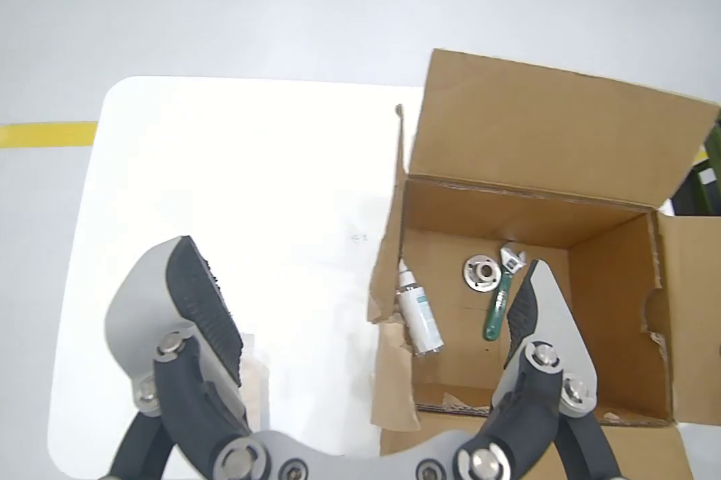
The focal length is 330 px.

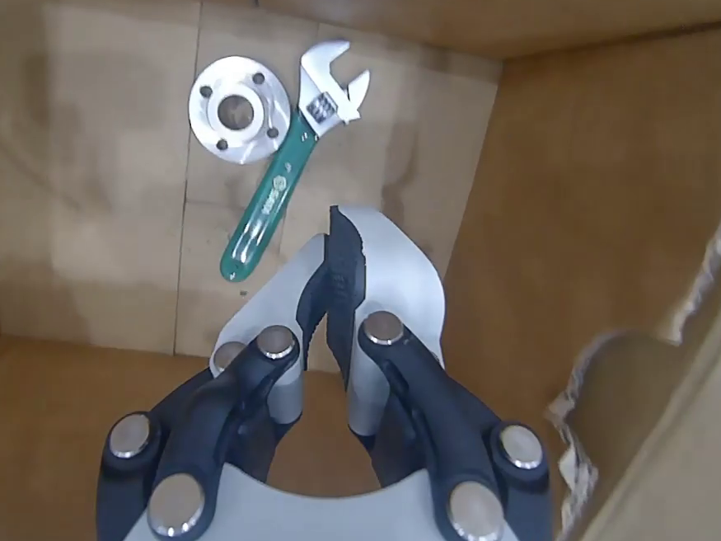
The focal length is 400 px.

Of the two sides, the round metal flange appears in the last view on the left.
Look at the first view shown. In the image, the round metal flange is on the right.
